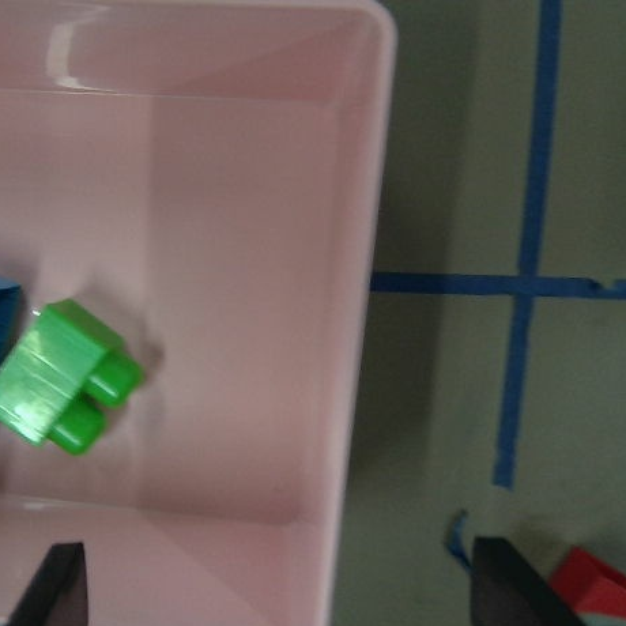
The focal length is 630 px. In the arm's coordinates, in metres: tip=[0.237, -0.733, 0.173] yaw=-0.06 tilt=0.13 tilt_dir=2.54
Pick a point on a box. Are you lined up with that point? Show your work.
Box: at (163, 163)
Going straight down, the gripper lands at: (289, 421)
Offset right in the picture ≈ -0.060 m
Offset up in the picture ≈ 0.134 m
Picture right, in the arm's axes = (cos(yaw), sin(yaw)) = (cos(-0.06), sin(-0.06)) = (0.998, -0.060)
Picture up, in the arm's axes = (-sin(yaw), cos(yaw)) = (0.060, 0.998)
Move = offset right * picture right + offset up * picture up = -0.060 * (0.998, -0.060) + 0.134 * (0.060, 0.998) = (-0.052, 0.137) m
Goal = tip + move = (0.237, -0.733) + (-0.052, 0.137) = (0.185, -0.596) m
Distance to move = sqrt((-0.052)^2 + 0.137^2) = 0.147 m
Lined up (within 0.02 m)? 0.147 >= 0.02, so no
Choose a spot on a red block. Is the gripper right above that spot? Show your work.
Red block: at (587, 584)
Going straight down, the gripper lands at: (289, 421)
Offset right in the picture ≈ 0.140 m
Offset up in the picture ≈ -0.077 m
Picture right, in the arm's axes = (cos(yaw), sin(yaw)) = (cos(-0.06), sin(-0.06)) = (0.998, -0.060)
Picture up, in the arm's axes = (-sin(yaw), cos(yaw)) = (0.060, 0.998)
Move = offset right * picture right + offset up * picture up = 0.140 * (0.998, -0.060) + (-0.077) * (0.060, 0.998) = (0.135, -0.085) m
Goal = tip + move = (0.237, -0.733) + (0.135, -0.085) = (0.372, -0.818) m
Distance to move = sqrt(0.135^2 + (-0.085)^2) = 0.160 m
Lined up (within 0.02 m)? 0.160 >= 0.02, so no
